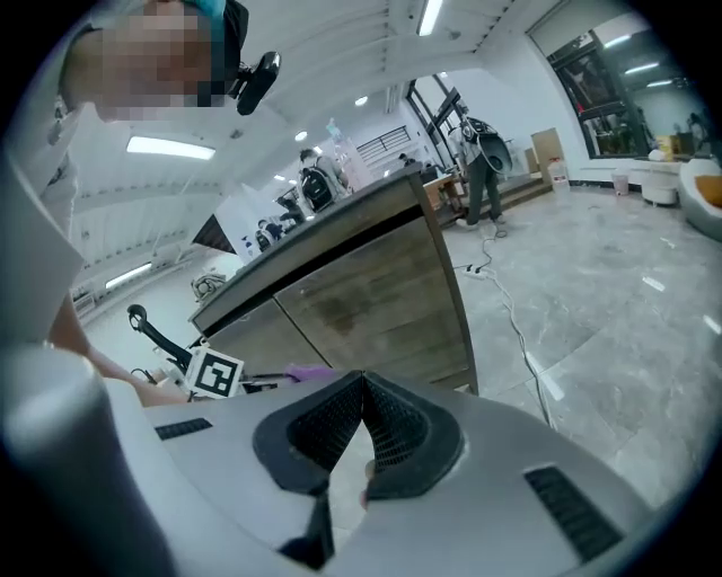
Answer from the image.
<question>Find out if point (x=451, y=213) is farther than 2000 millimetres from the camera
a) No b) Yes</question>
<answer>b</answer>
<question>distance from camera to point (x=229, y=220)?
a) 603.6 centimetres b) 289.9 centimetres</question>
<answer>b</answer>
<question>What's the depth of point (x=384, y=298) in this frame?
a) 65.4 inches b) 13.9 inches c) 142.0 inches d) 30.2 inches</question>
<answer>b</answer>
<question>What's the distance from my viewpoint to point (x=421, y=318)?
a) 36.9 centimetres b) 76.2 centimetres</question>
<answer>a</answer>
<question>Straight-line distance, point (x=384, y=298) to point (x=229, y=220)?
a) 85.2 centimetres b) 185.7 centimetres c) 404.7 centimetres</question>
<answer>c</answer>
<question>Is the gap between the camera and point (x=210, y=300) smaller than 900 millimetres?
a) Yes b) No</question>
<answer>a</answer>
